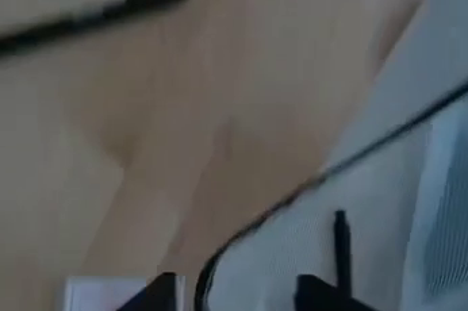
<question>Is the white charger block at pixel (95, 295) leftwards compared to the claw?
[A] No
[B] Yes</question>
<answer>[B] Yes</answer>
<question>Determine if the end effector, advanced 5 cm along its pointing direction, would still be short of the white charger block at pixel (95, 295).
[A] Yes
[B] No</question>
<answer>[A] Yes</answer>
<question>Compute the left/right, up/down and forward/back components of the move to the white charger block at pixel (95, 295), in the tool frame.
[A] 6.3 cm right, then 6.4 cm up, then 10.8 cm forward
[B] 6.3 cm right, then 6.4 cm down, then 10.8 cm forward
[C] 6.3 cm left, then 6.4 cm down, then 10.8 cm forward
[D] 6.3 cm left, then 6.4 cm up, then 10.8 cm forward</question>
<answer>[C] 6.3 cm left, then 6.4 cm down, then 10.8 cm forward</answer>
